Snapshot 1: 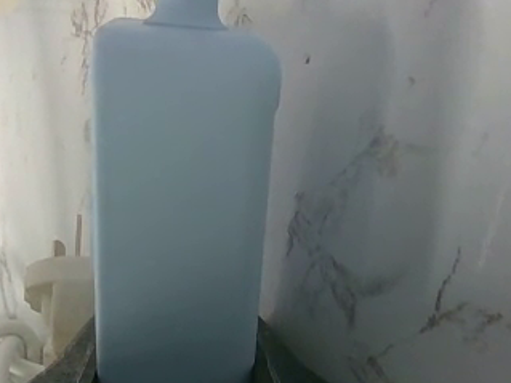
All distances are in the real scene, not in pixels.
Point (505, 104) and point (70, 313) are 5.2 inches apart.
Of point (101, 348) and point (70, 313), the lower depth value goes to point (101, 348).
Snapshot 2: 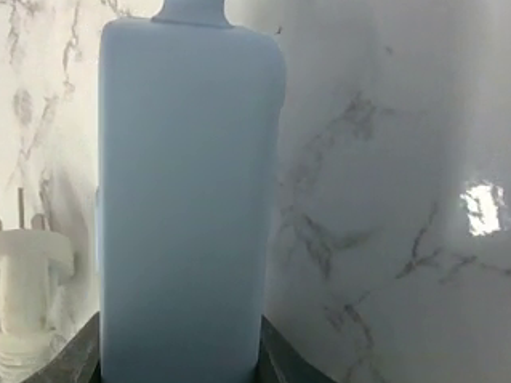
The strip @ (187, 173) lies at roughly 3.7 inches from the camera.
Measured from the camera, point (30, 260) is 7.0 inches away.
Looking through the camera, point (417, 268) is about 4.8 inches away.
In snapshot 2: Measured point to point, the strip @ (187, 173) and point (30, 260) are 4.0 inches apart.
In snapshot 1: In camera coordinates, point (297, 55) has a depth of 5.3 inches.
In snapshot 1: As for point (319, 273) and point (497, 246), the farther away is point (319, 273).
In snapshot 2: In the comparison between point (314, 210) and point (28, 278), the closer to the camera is point (314, 210).
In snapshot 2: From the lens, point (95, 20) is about 7.1 inches away.
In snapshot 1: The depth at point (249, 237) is 3.8 inches.
